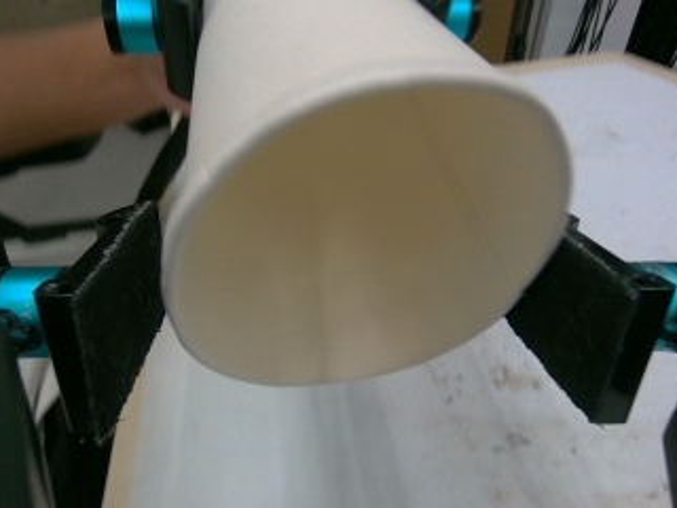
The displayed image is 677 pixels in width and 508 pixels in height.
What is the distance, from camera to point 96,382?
7.1 centimetres

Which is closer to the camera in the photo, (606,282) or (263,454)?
(606,282)

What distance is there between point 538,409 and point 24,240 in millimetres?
1779

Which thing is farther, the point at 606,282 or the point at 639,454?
the point at 639,454

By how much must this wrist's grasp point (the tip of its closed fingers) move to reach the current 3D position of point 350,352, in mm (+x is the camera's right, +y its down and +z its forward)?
(5, 20, 10)

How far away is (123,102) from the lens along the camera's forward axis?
0.28 m

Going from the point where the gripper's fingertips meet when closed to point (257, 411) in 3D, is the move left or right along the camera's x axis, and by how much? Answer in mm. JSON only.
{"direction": "left", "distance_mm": 35}

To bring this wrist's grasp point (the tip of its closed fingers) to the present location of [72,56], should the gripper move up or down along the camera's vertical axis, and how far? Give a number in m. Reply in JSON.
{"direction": "up", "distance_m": 0.129}

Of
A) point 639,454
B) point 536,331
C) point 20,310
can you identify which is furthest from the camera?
point 639,454

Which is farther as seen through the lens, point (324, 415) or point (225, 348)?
point (324, 415)

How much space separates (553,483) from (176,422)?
15.8 cm

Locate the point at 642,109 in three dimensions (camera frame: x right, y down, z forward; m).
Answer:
(0.283, -0.136, 0.458)

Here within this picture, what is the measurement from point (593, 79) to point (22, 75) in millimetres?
545

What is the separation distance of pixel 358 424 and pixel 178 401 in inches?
3.39

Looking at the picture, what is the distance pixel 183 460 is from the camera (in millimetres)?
191

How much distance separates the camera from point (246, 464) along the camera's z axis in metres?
0.19

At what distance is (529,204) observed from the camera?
0.09 m

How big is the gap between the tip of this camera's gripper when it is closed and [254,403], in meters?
0.12

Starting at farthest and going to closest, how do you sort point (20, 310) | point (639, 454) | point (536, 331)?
point (639, 454) > point (536, 331) > point (20, 310)

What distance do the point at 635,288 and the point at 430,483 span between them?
0.14 m

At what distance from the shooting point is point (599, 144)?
40.3 centimetres

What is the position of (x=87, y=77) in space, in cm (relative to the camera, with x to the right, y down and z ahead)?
(-15.7, -11.1, 27.2)

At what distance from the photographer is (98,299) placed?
0.07 m

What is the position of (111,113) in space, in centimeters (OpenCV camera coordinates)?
(-15.0, -9.3, 28.9)

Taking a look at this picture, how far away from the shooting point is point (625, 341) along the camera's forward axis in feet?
0.26

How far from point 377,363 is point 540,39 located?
2.13m

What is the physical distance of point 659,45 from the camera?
1232 mm
